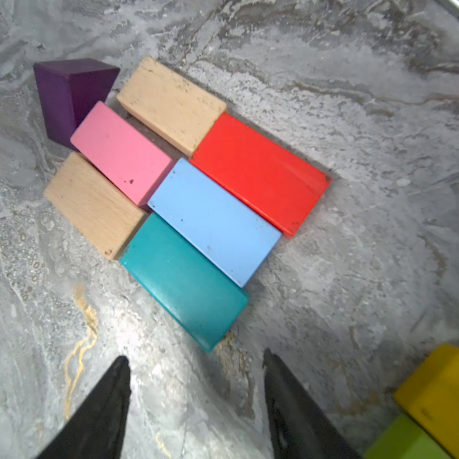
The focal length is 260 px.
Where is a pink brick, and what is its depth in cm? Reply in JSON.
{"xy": [129, 160], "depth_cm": 13.5}
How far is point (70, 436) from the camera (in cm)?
6.1
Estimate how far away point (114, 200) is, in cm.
13.4
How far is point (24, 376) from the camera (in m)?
0.141
